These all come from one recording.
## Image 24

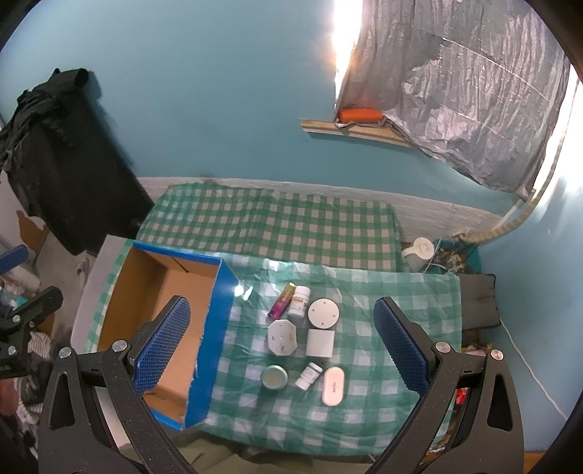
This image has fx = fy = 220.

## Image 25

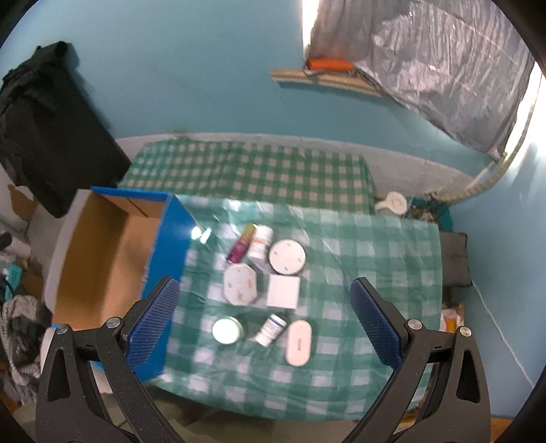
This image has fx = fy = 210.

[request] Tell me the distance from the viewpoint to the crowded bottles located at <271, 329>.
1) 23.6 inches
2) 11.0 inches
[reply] 2)
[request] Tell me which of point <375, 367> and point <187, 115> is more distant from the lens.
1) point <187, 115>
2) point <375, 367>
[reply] 1)
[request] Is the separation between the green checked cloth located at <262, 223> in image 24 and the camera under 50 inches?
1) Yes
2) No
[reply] 1)
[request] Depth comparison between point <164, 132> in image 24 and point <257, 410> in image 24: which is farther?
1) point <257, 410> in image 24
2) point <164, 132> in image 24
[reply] 2)
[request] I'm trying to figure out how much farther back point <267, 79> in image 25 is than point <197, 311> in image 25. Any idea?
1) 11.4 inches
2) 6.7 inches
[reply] 1)
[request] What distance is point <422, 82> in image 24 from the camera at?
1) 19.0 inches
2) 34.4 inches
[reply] 1)
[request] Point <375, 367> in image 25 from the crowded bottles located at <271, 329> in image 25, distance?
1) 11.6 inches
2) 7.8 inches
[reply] 2)
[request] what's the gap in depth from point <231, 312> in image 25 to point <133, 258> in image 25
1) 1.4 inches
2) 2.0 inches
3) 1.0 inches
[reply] 2)
